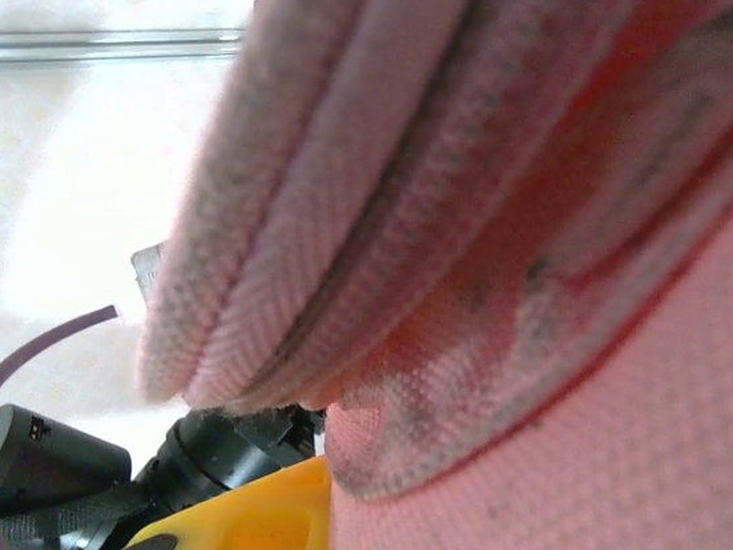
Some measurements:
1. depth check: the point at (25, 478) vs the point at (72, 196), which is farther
Between the point at (25, 478) and the point at (72, 196), the object deeper in the scene is the point at (72, 196).
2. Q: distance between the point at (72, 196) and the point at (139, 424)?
The segment joining the point at (72, 196) and the point at (139, 424) has a length of 31.5 cm.
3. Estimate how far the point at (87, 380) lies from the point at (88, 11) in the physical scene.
The actual distance between the point at (88, 11) and the point at (87, 380) is close to 46.2 cm.
